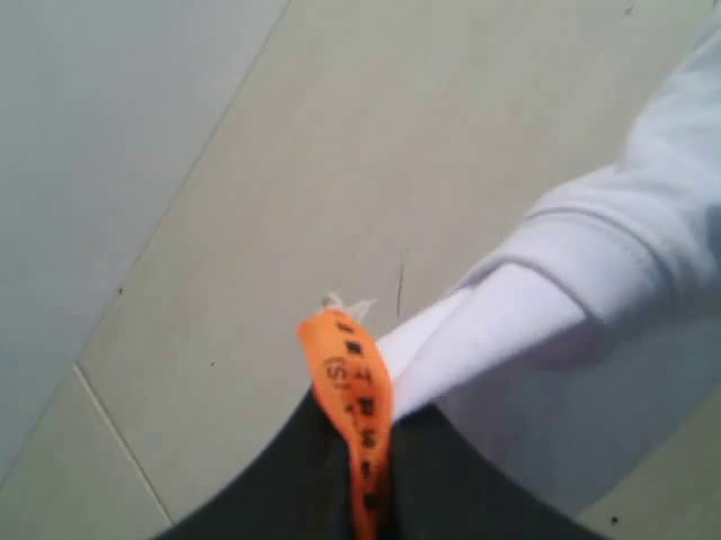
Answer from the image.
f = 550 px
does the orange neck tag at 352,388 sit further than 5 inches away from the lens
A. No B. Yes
A
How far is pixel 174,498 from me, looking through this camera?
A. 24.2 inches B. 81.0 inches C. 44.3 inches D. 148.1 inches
A
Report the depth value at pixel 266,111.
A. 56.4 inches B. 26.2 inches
B
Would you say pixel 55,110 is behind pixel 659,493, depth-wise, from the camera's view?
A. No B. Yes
B
